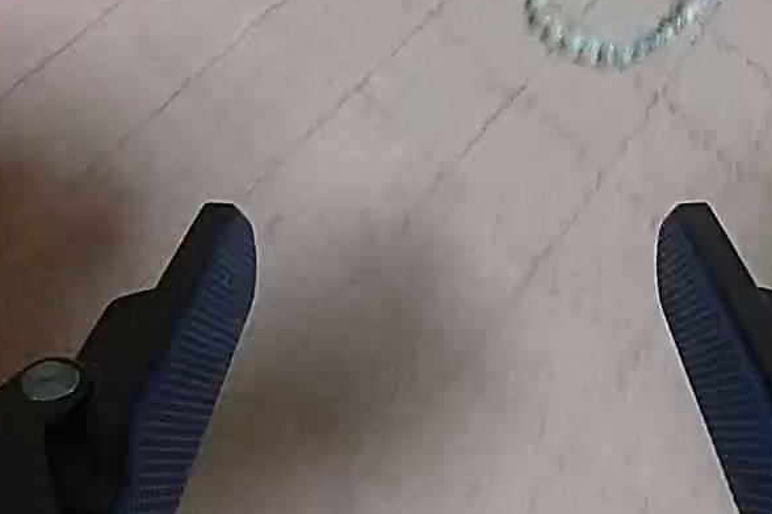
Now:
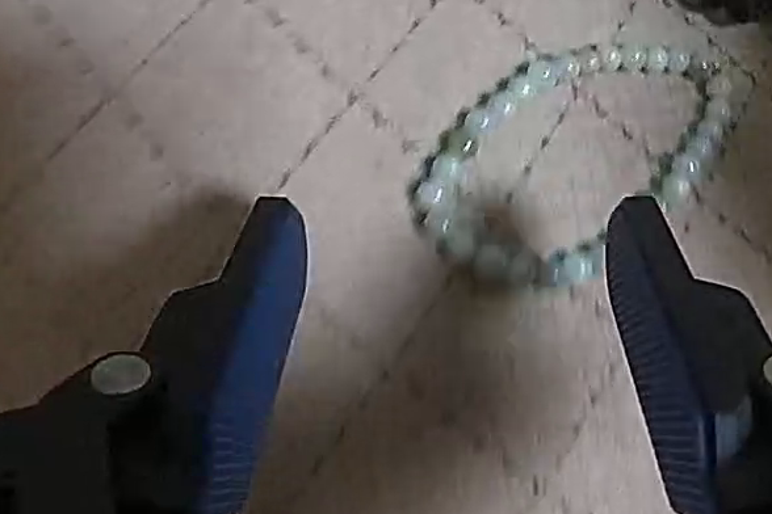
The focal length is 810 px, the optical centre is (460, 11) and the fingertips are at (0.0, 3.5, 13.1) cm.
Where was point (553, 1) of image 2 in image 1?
out of view
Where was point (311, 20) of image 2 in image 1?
out of view
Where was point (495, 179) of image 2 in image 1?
[574, 2]
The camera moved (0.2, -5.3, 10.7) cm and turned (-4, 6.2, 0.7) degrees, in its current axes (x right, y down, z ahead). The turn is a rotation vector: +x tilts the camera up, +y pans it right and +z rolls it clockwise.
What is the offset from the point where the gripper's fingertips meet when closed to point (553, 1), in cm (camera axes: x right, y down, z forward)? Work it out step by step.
Same point in image 1: out of view, so can't triangulate
Estimated depth ≈ 17.0 cm
Right of the camera = (x - centre x) * depth / focal length = (553 - 460) * 17.0 / 810 = 2.0 cm
Down from the camera = (y - centre y) * depth / focal length = (1 - 11) * 17.0 / 810 = -0.2 cm
From the fingertips = (right, down, depth) - fingertips = (2.0, -0.2, 17.0) - (0.0, 3.5, 13.1) = (2.0, -3.7, 3.9) cm
Between the fingers? no
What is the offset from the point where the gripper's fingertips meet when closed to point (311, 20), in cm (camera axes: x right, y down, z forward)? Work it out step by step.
Same point in image 1: out of view, so can't triangulate
Estimated depth ≈ 15.4 cm
Right of the camera = (x - centre x) * depth / focal length = (311 - 460) * 15.4 / 810 = -2.8 cm
Down from the camera = (y - centre y) * depth / focal length = (20 - 11) * 15.4 / 810 = 0.2 cm
From the fingertips = (right, down, depth) - fingertips = (-2.8, 0.2, 15.4) - (0.0, 3.5, 13.1) = (-2.8, -3.3, 2.3) cm
Between the fingers? no
